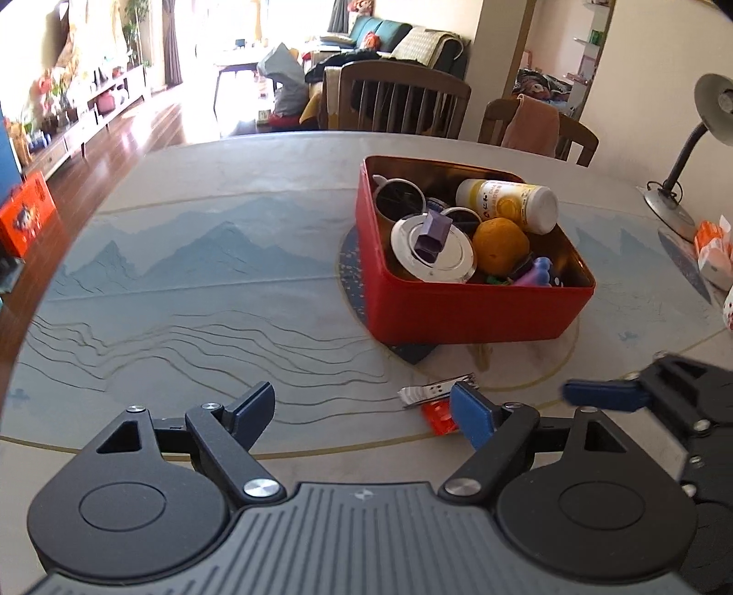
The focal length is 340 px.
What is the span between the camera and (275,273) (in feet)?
0.931

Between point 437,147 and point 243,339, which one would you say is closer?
point 243,339

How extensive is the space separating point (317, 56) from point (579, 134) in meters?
1.941

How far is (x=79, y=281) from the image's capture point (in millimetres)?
251

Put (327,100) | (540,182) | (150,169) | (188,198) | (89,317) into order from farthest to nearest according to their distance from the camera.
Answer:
(327,100)
(540,182)
(150,169)
(188,198)
(89,317)

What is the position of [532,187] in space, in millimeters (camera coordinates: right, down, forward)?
(150, -104, 264)

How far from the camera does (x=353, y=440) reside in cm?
20.0

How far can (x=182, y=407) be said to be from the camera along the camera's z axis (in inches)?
7.74

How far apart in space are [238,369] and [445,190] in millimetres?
277

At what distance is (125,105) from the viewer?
97.91 inches

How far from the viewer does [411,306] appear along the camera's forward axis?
0.715 ft

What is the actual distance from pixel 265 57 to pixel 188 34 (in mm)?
2660

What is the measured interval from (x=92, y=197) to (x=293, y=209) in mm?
2197

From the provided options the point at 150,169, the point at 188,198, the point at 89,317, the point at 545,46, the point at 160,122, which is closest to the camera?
the point at 89,317

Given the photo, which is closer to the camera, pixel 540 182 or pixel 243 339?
pixel 243 339

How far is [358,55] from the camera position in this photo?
1.806 metres

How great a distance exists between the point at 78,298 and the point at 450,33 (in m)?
2.197

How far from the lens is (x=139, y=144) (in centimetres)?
213.2

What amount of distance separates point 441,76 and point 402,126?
0.794 ft

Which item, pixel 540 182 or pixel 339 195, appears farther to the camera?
pixel 540 182

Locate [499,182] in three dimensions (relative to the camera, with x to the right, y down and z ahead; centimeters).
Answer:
(13.4, -11.9, 30.0)

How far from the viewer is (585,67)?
6.374ft

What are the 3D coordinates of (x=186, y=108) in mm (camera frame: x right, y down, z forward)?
(-1774, -1992, 2718)
